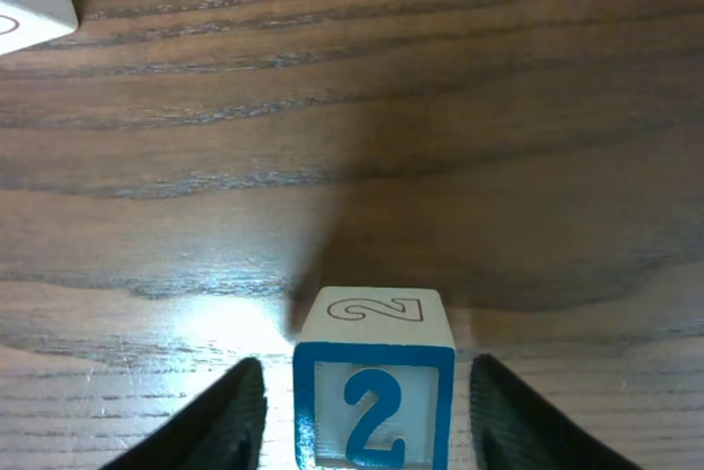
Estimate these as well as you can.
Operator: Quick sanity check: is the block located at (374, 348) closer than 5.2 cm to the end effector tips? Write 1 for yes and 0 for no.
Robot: 1
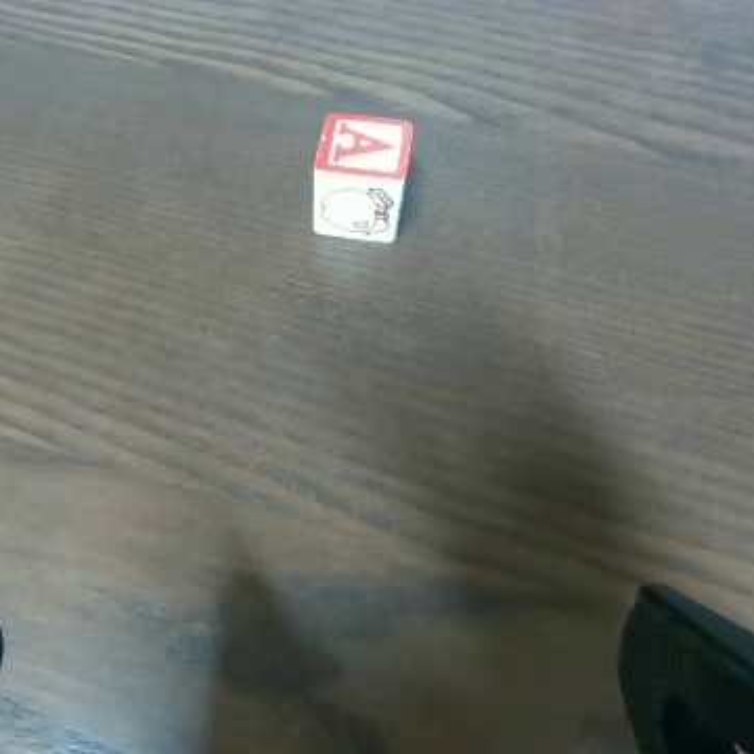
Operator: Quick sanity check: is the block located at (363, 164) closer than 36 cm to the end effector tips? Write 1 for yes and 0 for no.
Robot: 1
